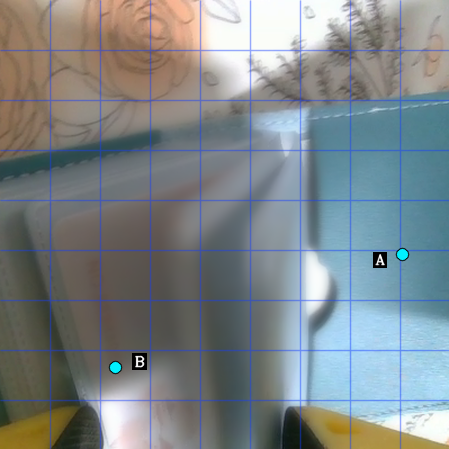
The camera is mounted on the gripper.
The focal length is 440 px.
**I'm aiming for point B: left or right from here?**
Left, judging by the image.

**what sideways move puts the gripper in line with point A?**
I'd say 6.0cm to the right.

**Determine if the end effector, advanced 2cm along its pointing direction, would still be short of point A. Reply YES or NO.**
YES

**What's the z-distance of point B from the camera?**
Somewhere near 8.7cm.

